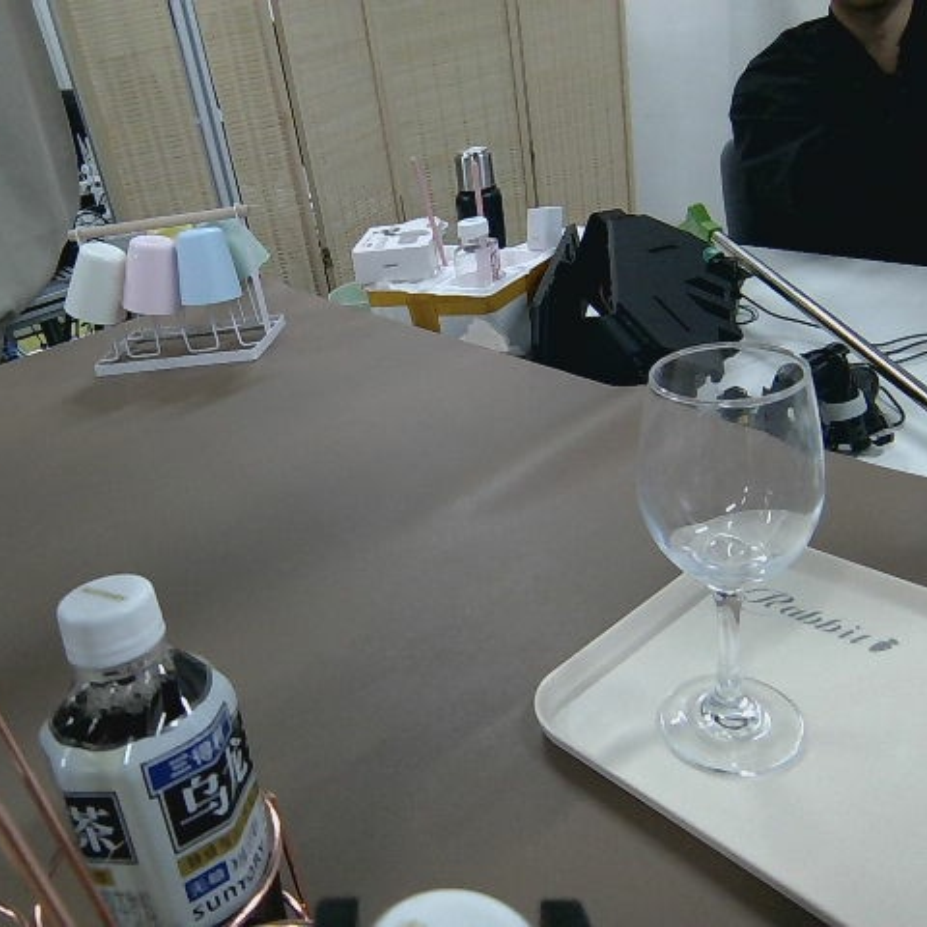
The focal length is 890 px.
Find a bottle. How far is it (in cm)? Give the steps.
Pixel: (145, 742)
Edge pixels: (61, 787), (240, 721)
Size in the image = √((240 − 61)² + (787 − 721)²) = 191 px
Real size ≈ 5.7 cm
Distance = focal length × real size ÷ size in the image = 890 × 5.7 ÷ 191 = 26.6 cm
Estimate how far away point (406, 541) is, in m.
0.671
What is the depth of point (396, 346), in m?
1.053
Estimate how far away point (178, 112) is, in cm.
183.0
